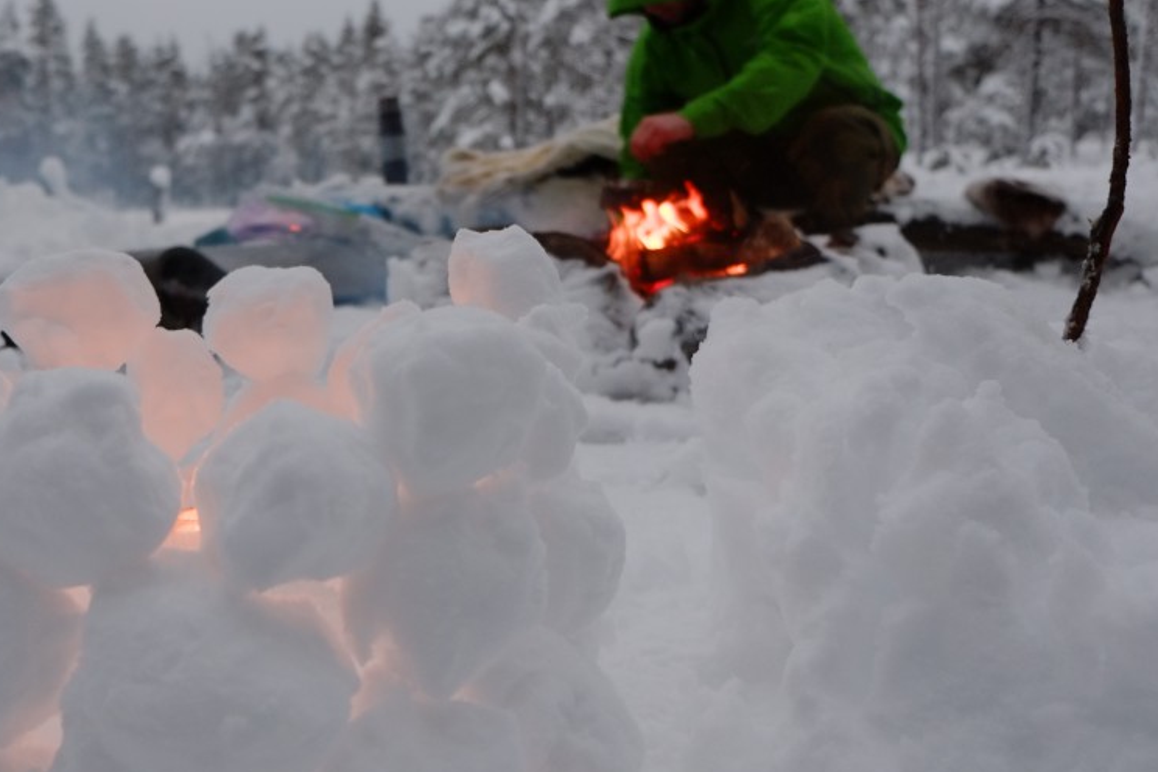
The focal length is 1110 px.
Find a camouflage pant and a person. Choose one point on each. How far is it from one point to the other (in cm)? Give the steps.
Camouflage pant: pixel (793, 168), depth ≈ 311.1 cm
Person: pixel (744, 80), depth ≈ 283.3 cm
Difference across the image ≈ 27.9 cm
Depth difference = 311.1 − 283.3 = 27.8 cm
Total distance = √(difference across the image² + depth difference²) = √(27.9² + 27.8²) = 39.4 cm
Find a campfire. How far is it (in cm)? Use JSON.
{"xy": [673, 242], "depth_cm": 289.7}
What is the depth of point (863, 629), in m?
1.138
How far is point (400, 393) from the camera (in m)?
0.988
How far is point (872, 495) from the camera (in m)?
1.171
